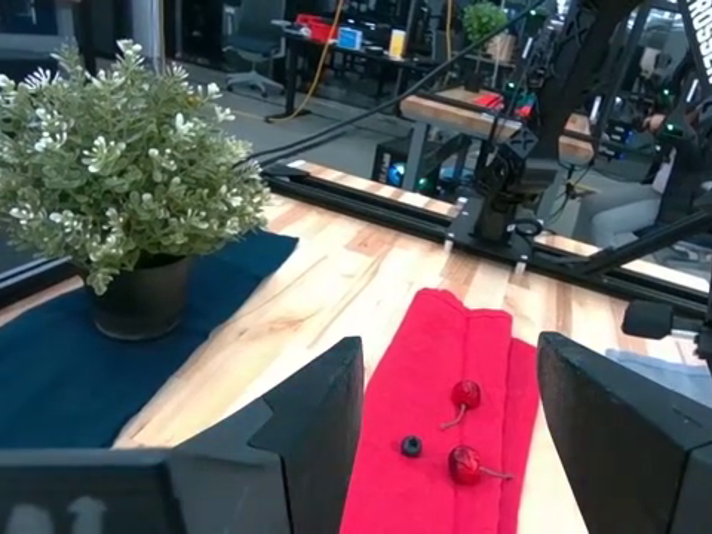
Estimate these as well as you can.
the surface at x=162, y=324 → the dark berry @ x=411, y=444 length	232 mm
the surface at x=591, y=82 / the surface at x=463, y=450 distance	461 mm
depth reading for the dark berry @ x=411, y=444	354 mm
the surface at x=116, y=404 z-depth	355 mm
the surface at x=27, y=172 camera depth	315 mm
